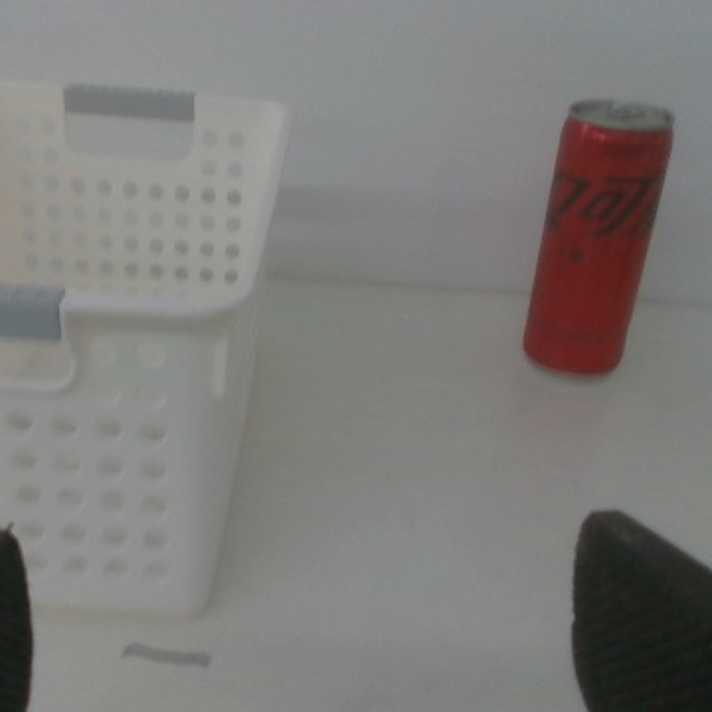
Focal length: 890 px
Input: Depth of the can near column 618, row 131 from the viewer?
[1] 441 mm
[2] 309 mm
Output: 1
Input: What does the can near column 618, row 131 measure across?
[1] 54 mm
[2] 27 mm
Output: 1
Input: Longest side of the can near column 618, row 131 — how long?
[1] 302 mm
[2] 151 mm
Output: 2
